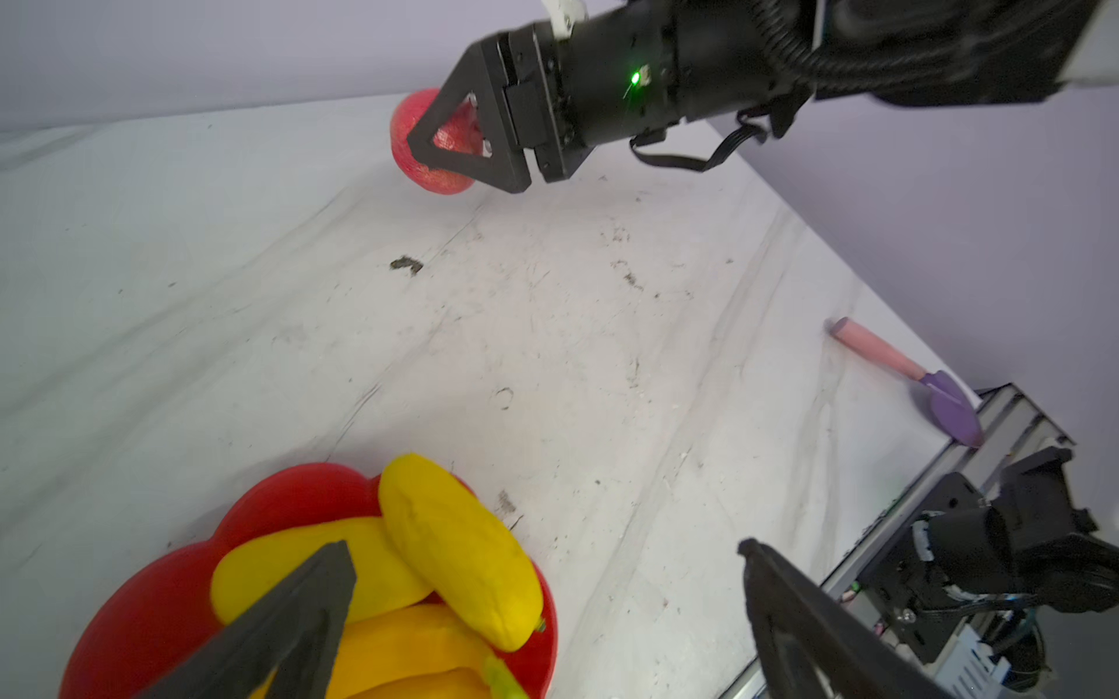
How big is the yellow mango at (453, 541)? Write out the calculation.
True span ≈ 11.8 cm
Edge pixels: (385, 470), (535, 627)
Apparent span = √((535 - 385)² + (627 - 470)²) = 217 px
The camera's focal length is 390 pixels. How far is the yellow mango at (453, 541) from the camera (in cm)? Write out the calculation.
Distance = focal length · true span / apparent span = 390 · 11.8 / 217 = 21.2 cm
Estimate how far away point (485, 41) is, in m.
0.18
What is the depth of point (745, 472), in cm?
37.7
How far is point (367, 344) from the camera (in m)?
0.36
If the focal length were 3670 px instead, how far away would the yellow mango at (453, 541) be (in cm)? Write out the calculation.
Distance = focal length · true span / apparent span = 3670 · 11.8 / 217 = 199.6 cm
